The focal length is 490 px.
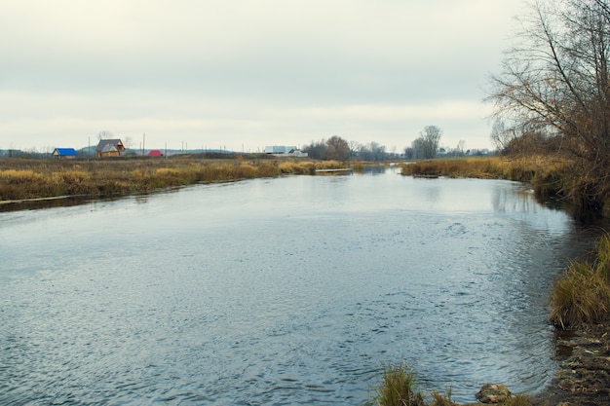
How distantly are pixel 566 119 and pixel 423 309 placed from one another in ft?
30.4

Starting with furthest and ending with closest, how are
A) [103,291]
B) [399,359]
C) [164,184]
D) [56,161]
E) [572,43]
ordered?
[56,161] → [164,184] → [572,43] → [103,291] → [399,359]

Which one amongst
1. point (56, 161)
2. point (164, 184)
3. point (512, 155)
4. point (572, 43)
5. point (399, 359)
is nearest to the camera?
point (399, 359)

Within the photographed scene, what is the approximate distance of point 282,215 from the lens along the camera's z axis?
800 inches

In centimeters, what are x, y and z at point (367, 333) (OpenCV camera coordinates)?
(91, 190, 718)

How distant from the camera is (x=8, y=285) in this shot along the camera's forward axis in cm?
989

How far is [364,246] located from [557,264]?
15.6 ft

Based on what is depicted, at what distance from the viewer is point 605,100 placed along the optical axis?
517 inches

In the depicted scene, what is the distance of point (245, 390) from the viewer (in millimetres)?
5570

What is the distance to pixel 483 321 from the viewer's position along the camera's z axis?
7566mm

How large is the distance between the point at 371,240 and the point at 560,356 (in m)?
8.47

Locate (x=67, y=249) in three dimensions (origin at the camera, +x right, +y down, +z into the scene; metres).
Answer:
(-6.50, 1.28, 13.53)

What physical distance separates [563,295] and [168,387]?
5693mm

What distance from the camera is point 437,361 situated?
6.18 m

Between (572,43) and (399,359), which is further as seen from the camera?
(572,43)

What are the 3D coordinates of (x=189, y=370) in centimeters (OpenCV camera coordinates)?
(-143, 207, 611)

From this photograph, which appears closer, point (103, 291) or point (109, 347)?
point (109, 347)

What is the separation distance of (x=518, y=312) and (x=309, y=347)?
3.58m

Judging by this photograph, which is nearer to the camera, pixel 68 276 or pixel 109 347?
pixel 109 347

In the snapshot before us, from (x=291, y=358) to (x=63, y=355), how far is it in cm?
306

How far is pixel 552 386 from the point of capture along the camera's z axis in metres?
5.30

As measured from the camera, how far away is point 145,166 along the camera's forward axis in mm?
49344

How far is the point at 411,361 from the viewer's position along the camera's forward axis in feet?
20.2
